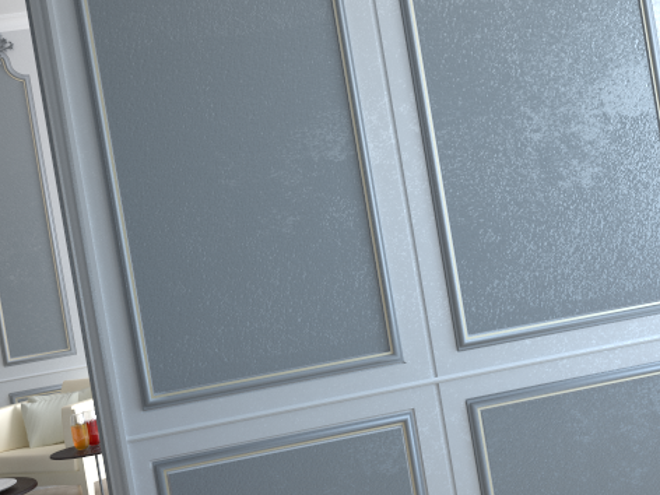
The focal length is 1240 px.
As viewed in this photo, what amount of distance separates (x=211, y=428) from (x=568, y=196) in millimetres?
1365

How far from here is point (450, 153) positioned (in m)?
3.96

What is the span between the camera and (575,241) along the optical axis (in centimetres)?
402

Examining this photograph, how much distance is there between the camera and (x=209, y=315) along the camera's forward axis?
3820 mm

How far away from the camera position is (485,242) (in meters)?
3.97

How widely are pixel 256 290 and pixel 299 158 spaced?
1.42ft

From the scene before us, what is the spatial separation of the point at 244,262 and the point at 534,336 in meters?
0.97

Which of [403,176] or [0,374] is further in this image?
[0,374]

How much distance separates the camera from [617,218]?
4.05m

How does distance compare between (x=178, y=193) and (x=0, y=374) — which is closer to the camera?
(x=178, y=193)

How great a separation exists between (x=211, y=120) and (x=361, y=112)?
1.54 ft

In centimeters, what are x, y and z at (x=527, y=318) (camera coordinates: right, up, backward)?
(64, -23, -399)

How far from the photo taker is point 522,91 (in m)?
4.00

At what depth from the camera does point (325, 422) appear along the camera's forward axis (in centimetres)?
387

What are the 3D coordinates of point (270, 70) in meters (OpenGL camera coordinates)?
(-0.18, 0.55, -3.87)

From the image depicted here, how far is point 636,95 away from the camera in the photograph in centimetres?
407

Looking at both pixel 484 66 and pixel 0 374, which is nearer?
pixel 484 66

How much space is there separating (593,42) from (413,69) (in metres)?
0.62

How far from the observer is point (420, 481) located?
12.9ft

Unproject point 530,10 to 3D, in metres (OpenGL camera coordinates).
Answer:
(0.65, 0.77, -4.02)

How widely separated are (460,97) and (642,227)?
29.4 inches
